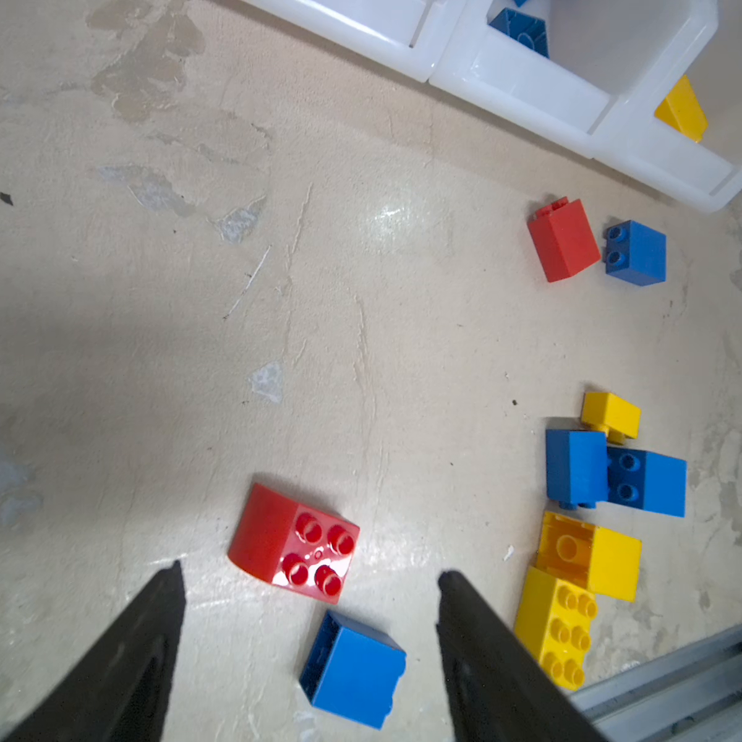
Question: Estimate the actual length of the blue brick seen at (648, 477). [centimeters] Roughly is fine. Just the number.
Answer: 4

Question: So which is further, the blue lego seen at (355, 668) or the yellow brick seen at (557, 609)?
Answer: yellow brick

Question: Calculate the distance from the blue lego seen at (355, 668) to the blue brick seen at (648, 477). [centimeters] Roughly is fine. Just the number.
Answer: 19

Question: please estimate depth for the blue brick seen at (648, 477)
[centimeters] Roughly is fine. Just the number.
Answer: 24

